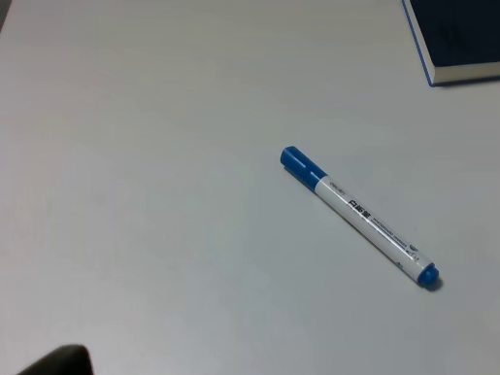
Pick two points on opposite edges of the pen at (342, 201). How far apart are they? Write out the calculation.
Real size ≈ 13.8 cm
Endpoints: (284, 150), (435, 282)
Apparent size = √((435 - 284)² + (282 - 150)²) = 201 px
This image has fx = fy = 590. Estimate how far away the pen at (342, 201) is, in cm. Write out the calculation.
Depth = focal length · real size / apparent size = 590 · 13.8 / 201 = 40.5 cm
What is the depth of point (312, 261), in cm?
38.1
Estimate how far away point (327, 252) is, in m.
0.39
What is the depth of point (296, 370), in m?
0.34
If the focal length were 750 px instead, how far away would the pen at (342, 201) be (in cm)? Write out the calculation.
Depth = focal length · real size / apparent size = 750 · 13.8 / 201 = 51.5 cm
